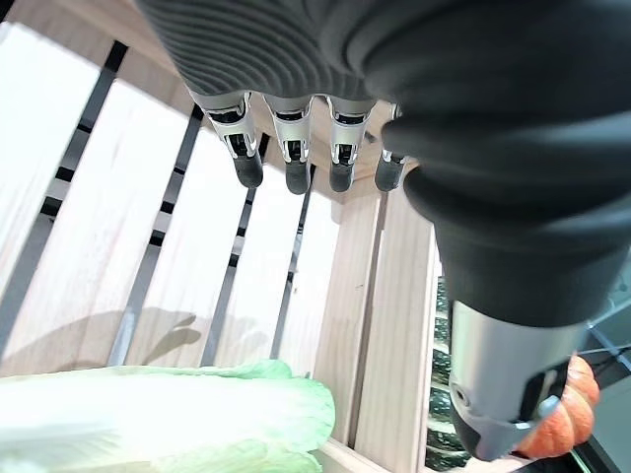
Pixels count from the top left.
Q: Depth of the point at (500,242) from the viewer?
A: 6.1 centimeters
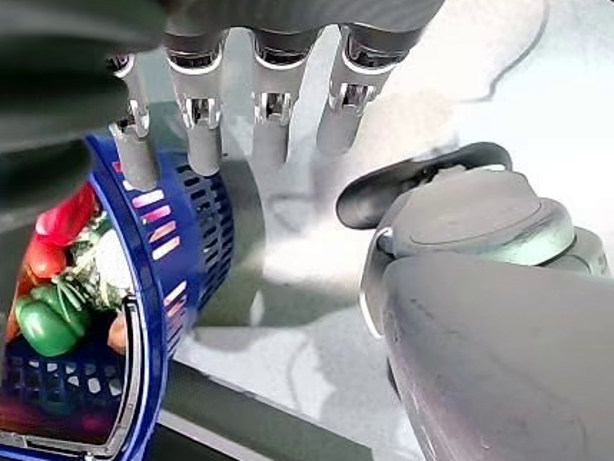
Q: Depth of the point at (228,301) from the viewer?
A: 76.4 centimeters
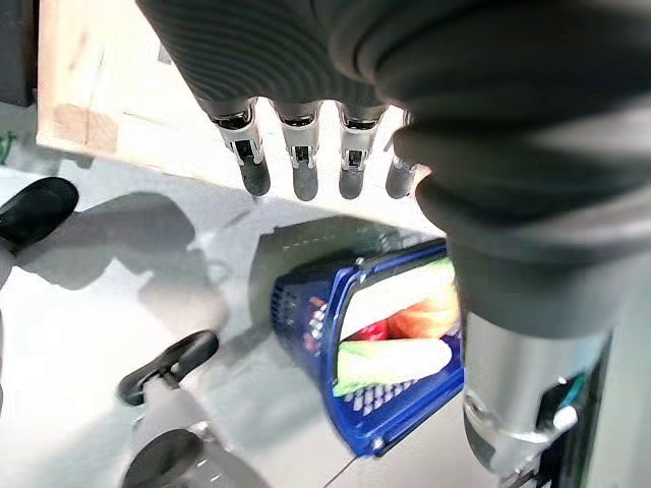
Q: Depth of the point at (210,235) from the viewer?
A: 69.4 centimeters
